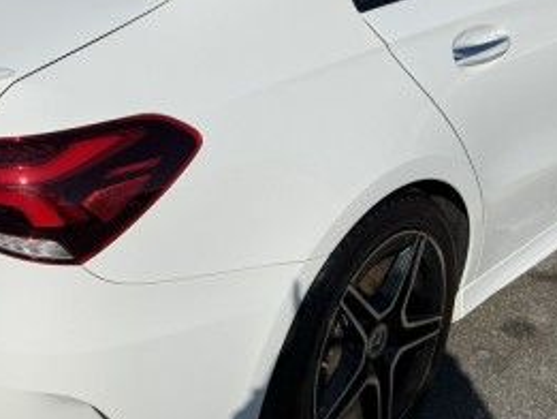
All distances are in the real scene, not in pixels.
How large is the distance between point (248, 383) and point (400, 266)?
568 millimetres

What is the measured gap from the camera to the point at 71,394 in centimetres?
192

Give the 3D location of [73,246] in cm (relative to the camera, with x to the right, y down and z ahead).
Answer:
(-36, 6, 186)

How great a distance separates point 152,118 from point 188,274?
297 millimetres

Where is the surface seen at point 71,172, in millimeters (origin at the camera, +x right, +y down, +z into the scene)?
(-362, -66, 1839)

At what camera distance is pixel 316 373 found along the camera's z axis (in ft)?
7.73

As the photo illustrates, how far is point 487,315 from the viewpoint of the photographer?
11.4 ft

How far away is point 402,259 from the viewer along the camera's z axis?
2.55 meters

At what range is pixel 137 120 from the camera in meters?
1.90

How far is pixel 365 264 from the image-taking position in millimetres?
2375

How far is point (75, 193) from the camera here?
1.84 metres

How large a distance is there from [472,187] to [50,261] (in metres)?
1.23

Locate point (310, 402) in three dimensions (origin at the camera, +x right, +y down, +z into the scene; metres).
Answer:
(0.07, 0.42, 2.37)

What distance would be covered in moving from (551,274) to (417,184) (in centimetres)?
144

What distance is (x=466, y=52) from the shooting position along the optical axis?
2579 millimetres

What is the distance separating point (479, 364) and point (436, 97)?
106cm

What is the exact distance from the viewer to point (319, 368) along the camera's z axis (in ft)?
7.76
